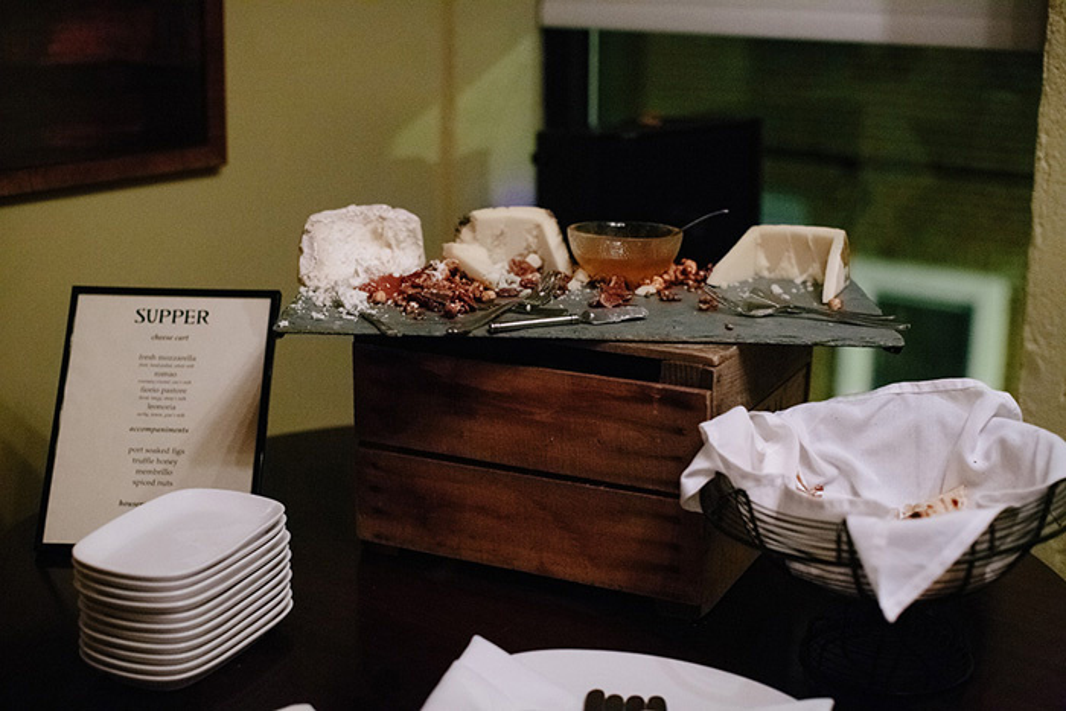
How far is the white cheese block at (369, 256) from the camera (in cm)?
152.0
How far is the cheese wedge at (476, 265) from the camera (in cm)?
151.8
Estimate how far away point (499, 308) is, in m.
1.384
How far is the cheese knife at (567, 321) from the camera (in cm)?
133.3
